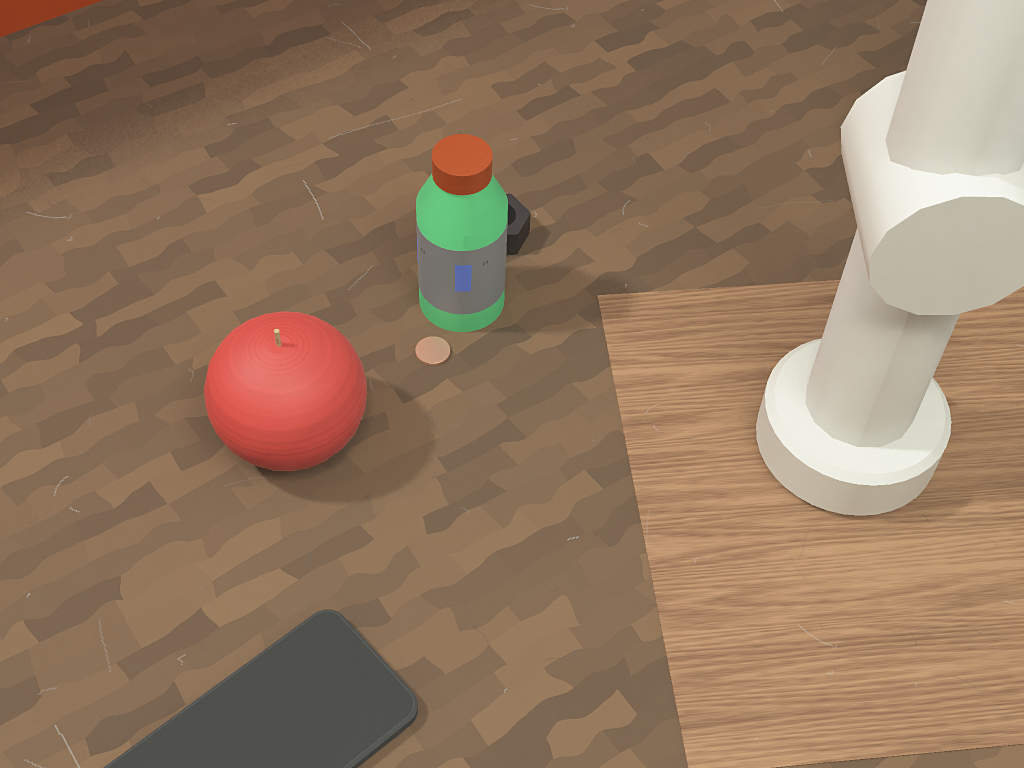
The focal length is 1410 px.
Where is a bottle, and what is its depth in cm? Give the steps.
Location: (461, 236)
Endpoints: (417, 233), (506, 233)
Apparent span = 506 - 417 = 89 px
True span ≈ 4.5 cm
Distance = focal length * true span / apparent span = 1410 * 4.5 / 89 = 71.3 cm
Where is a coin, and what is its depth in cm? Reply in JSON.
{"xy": [432, 350], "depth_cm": 75.3}
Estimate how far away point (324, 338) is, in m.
0.672
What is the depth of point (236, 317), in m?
0.766
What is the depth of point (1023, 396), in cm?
74.7
